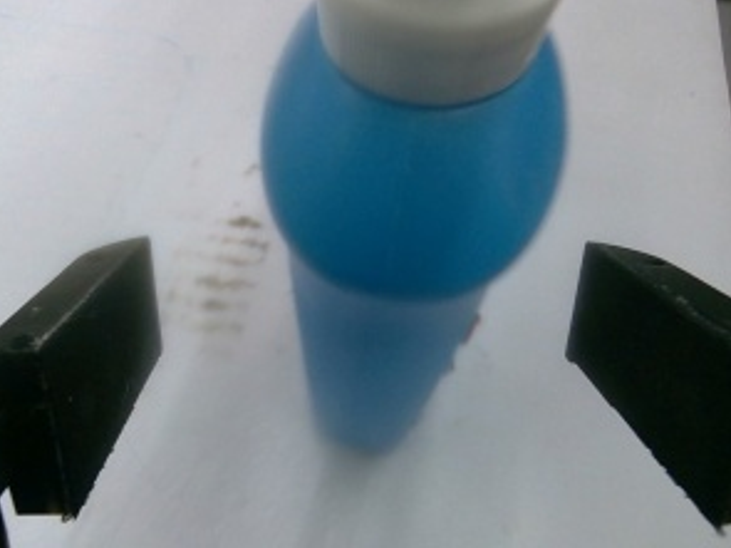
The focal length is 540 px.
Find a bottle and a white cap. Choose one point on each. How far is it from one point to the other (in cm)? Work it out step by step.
Bottle: pixel (412, 120), depth ≈ 7.6 cm
White cap: pixel (434, 18), depth ≈ 6.3 cm
Offset across the image ≈ 0.9 cm
Depth offset = 7.6 - 6.3 = 1.3 cm
Straight-line distance = √(offset across the image² + depth offset²) = √(0.9² + 1.3²) = 1.6 cm
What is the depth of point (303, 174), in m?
0.09
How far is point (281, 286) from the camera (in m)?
0.25
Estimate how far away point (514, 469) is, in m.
0.21
